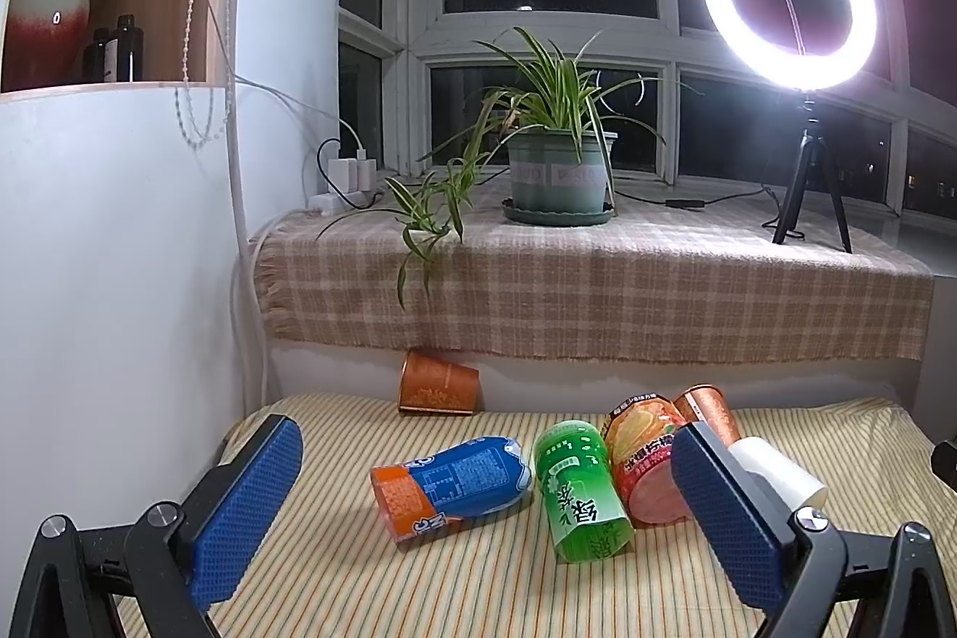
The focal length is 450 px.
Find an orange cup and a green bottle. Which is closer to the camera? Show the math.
Orange cup: at (434, 385), depth ≈ 47.2 cm
Green bottle: at (591, 526), depth ≈ 27.5 cm
Comparison: 27.5 < 47.2
Answer: green bottle
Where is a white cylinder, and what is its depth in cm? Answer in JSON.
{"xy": [796, 487], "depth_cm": 25.4}
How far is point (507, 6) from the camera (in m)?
1.011
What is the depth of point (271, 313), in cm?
51.8
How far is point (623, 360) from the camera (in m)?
0.481
